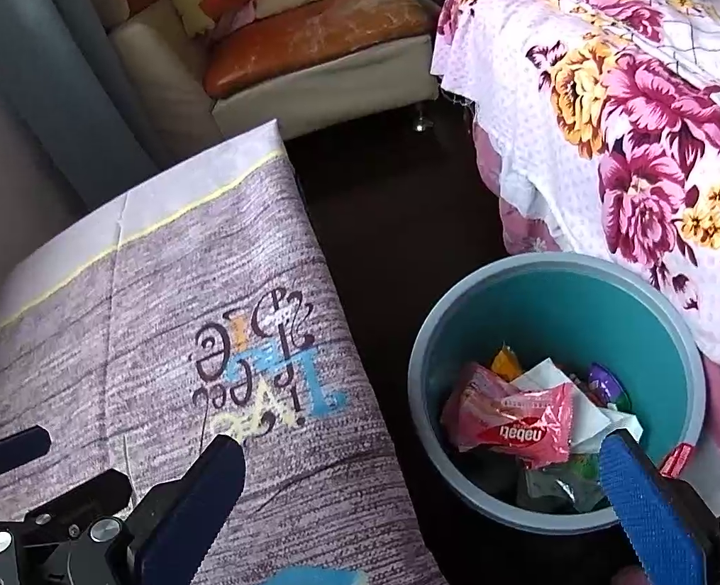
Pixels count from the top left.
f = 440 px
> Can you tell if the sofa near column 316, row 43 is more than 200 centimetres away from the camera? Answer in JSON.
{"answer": false}
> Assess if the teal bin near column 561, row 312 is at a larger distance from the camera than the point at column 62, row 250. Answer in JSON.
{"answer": false}
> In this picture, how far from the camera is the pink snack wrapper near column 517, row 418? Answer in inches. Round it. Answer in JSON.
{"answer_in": 14}
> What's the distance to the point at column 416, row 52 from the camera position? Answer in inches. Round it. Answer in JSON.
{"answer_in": 42}
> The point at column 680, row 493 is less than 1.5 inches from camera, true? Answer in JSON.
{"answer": false}
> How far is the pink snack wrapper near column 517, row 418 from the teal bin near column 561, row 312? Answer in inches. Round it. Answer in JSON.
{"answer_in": 5}
